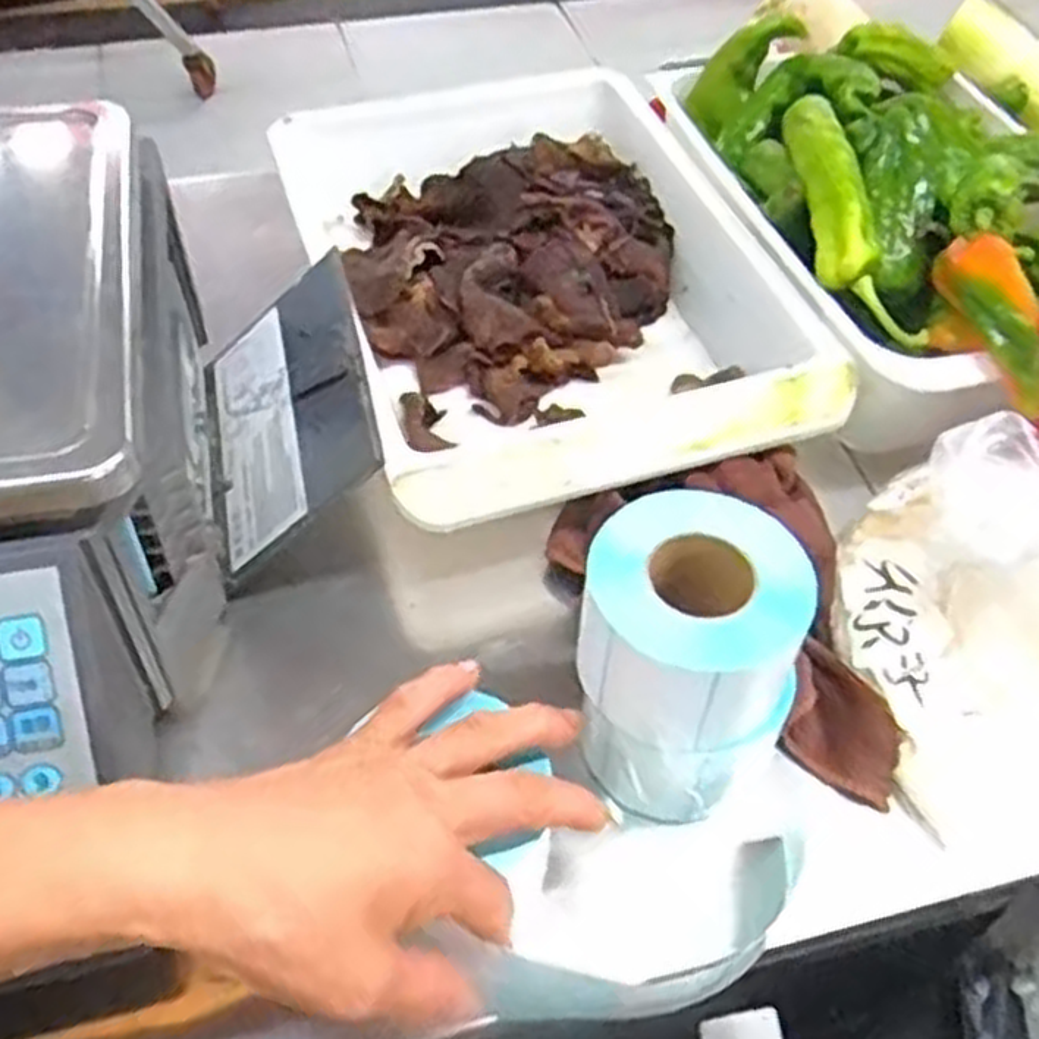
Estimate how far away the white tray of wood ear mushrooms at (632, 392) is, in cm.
63.1
